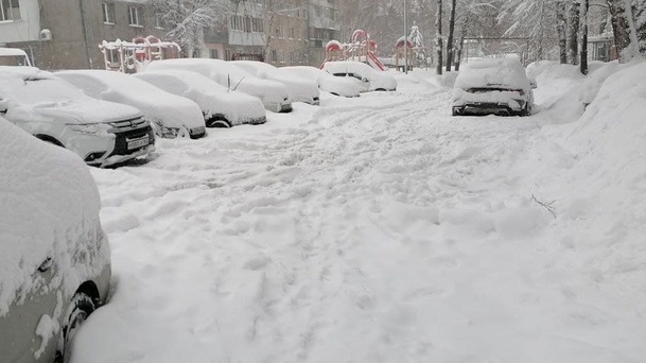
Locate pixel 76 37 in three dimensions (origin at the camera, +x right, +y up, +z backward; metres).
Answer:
(-15.73, 9.18, -32.42)

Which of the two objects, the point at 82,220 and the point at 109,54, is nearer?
the point at 82,220

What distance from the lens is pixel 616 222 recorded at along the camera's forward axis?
4.39m

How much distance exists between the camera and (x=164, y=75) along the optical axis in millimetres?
12567

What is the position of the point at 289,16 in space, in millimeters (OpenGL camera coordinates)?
(-3741, 18058, -56276)

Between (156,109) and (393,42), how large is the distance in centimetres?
6091

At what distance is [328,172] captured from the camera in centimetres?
801

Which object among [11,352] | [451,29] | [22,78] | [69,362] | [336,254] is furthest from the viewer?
[451,29]

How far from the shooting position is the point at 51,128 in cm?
781

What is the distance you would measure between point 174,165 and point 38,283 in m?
6.34

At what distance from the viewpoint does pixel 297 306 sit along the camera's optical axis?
385 centimetres

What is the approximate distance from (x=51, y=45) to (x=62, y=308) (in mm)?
35599

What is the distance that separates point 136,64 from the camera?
25633mm

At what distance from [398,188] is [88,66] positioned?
30881mm

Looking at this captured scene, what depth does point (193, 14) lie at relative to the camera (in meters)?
35.0

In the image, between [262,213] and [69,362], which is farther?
[262,213]

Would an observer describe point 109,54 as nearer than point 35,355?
No

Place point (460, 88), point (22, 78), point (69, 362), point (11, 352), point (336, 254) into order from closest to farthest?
point (11, 352) → point (69, 362) → point (336, 254) → point (22, 78) → point (460, 88)

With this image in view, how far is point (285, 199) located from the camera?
21.5 ft

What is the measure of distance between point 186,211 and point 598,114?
20.2 feet

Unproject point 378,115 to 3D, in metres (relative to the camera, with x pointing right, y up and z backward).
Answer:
(1.68, 2.02, -15.71)

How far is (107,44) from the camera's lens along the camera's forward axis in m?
25.3

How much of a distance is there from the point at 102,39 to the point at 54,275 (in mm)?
35709
